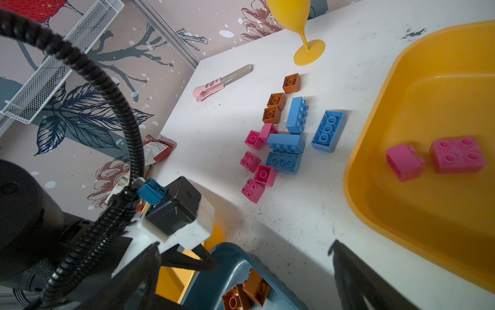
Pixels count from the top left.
Out of the blue brick at pixel (330, 127) and the pink brick at pixel (404, 164), the TCP is closer to the pink brick.
Centering the tool tip on the brown-orange studded plastic brick at pixel (234, 298) calls for a sideways translation of 1.6 cm left.
Right now, the yellow plastic tray at pixel (434, 212) is 23.3 cm from the gripper tips.
